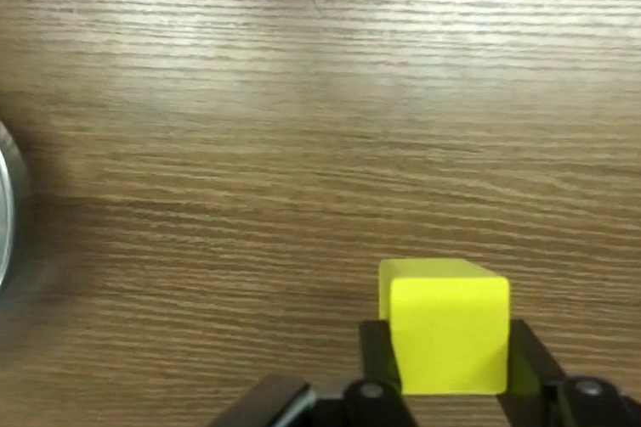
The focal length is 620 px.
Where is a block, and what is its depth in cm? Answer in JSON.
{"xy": [444, 297], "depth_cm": 15.8}
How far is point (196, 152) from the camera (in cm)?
25.9
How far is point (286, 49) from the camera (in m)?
0.25
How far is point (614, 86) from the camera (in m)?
0.25
